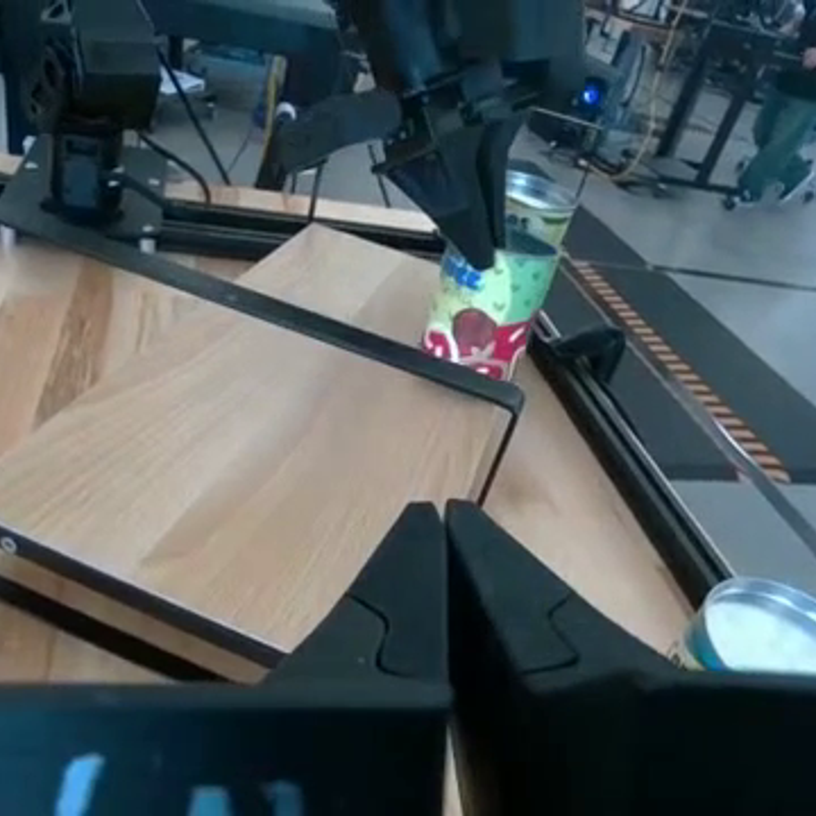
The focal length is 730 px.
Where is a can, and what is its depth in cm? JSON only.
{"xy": [488, 302], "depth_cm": 41.8}
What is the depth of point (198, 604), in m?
0.279
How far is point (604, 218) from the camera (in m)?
3.712
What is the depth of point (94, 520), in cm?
30.4
